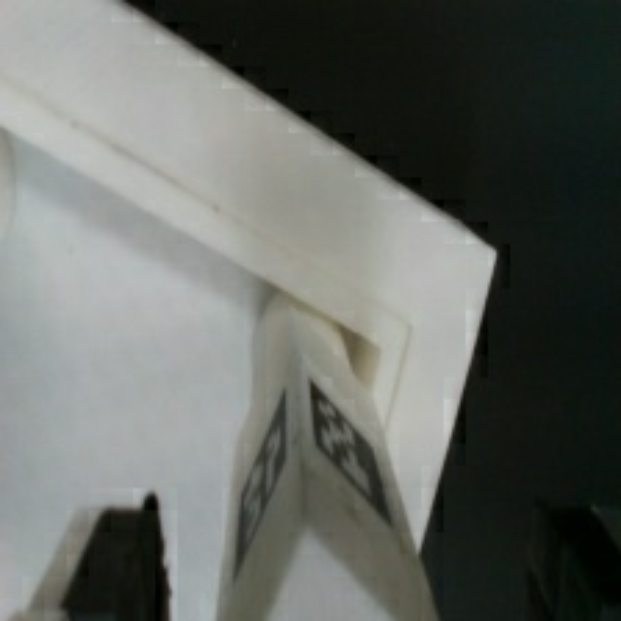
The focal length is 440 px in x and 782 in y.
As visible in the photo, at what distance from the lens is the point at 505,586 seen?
0.186 metres

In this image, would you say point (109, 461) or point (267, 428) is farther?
point (109, 461)

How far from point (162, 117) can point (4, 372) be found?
0.085 m

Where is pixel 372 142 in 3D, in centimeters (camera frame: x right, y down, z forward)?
(2.0, -3.1, 15.0)

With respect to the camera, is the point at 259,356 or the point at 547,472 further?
the point at 547,472

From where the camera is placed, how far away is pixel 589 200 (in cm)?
16.1

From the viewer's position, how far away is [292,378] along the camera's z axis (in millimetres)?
102

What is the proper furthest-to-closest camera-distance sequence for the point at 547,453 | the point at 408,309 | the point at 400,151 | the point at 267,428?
the point at 547,453 > the point at 400,151 > the point at 408,309 > the point at 267,428

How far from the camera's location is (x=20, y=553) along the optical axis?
16.2 centimetres

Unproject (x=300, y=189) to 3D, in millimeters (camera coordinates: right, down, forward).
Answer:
(-4, -18, 123)

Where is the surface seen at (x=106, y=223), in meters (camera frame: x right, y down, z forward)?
(-0.069, -0.015, 0.145)

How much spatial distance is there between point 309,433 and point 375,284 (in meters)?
0.052

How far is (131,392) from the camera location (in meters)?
0.155

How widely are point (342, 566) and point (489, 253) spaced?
8.6cm

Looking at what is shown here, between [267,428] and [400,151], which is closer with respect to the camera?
[267,428]

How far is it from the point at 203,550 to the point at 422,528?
83mm

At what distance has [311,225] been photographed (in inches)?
4.91

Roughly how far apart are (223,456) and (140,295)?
44mm

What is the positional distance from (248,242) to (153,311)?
0.047 metres

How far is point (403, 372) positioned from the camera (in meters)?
0.134

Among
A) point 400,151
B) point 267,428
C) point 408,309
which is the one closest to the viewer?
point 267,428

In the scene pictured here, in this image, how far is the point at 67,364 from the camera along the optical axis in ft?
0.498

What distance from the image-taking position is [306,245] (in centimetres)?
12.6
